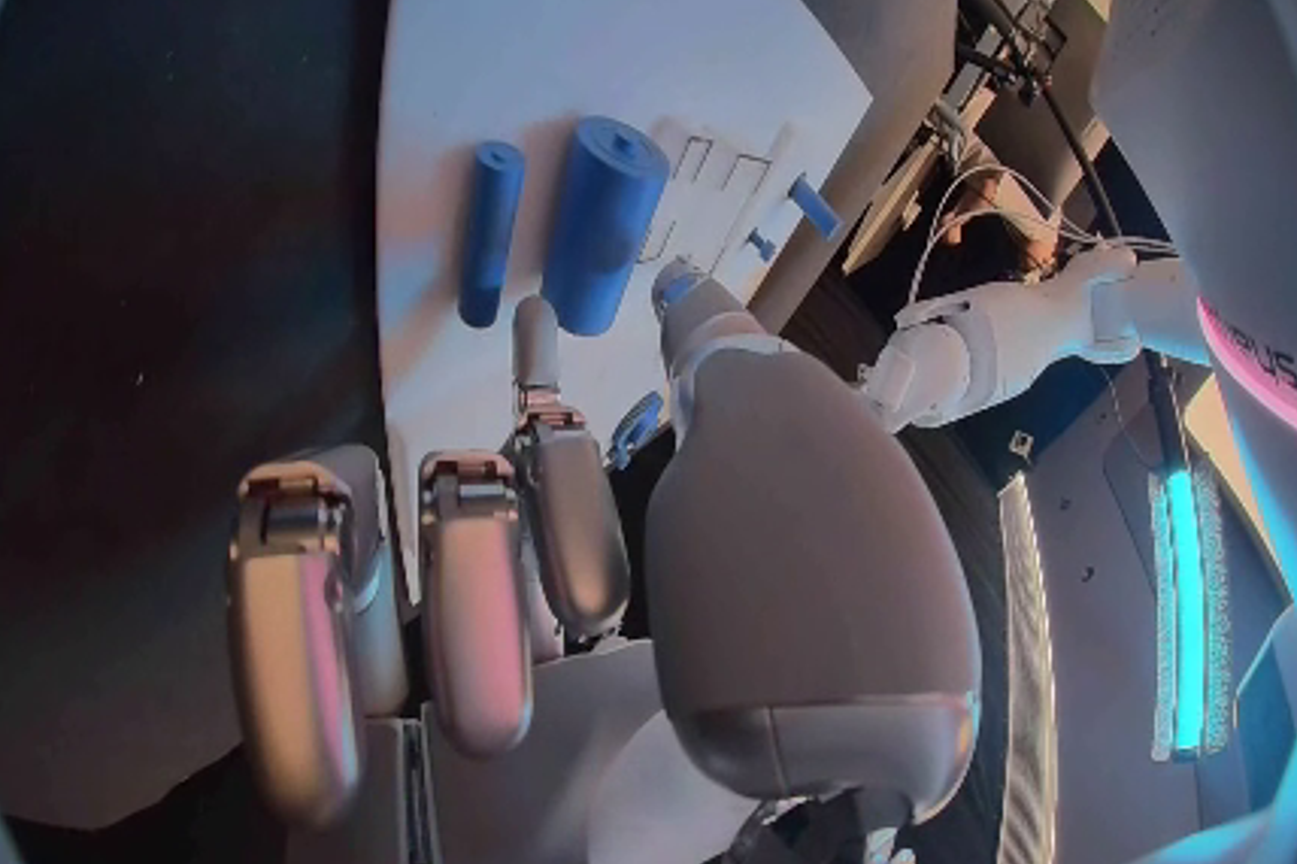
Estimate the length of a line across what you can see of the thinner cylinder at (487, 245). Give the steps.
Physical size ≈ 5.0 cm
Edge pixels: (476, 326), (502, 143)
Size in the image = √((502 - 476)² + (326 - 143)²) = 185 px
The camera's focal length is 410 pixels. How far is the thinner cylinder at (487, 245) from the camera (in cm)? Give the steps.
Depth = focal length × physical size / size in the image = 410 × 5.0 / 185 = 11.1 cm
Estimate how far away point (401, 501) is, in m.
0.190
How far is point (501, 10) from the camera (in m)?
0.079
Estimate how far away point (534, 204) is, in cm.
13.3
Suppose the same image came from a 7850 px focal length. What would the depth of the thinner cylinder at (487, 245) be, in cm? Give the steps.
Depth = focal length × physical size / size in the image = 7850 × 5.0 / 185 = 212.2 cm
